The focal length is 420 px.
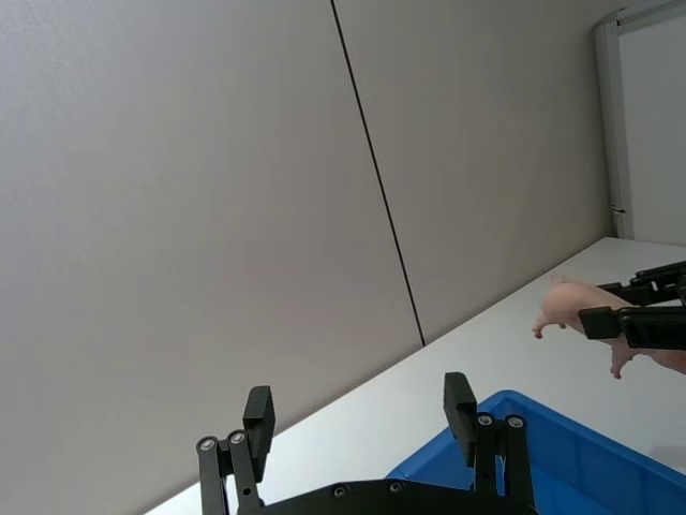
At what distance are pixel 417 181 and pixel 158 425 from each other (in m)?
0.44

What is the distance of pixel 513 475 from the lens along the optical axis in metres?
0.14

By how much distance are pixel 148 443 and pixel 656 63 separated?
833 millimetres

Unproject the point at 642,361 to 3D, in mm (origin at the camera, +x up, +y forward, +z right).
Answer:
(-121, 465, 331)

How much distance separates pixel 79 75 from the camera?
38.7 centimetres

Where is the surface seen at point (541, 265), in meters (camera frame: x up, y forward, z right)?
(-0.023, 0.717, 0.336)

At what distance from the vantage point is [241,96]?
1.491ft

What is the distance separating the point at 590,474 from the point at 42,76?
57.0cm

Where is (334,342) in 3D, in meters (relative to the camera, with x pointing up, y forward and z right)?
(-0.120, 0.559, -0.013)

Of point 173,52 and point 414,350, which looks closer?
point 173,52

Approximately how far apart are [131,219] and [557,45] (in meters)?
0.65

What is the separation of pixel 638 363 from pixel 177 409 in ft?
1.70

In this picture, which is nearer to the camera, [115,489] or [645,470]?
[645,470]

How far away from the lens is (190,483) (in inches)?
19.47

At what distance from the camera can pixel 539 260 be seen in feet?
2.33

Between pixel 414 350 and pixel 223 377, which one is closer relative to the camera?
pixel 223 377

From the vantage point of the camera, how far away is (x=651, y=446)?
369mm

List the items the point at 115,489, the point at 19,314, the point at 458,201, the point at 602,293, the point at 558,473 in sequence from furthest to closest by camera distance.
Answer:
the point at 458,201 → the point at 115,489 → the point at 19,314 → the point at 558,473 → the point at 602,293

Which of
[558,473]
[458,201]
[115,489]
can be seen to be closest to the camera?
[558,473]

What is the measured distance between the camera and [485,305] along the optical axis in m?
0.67

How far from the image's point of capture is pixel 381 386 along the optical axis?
55.3 cm

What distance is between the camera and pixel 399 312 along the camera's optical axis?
0.60 m

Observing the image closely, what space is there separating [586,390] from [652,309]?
0.28 meters
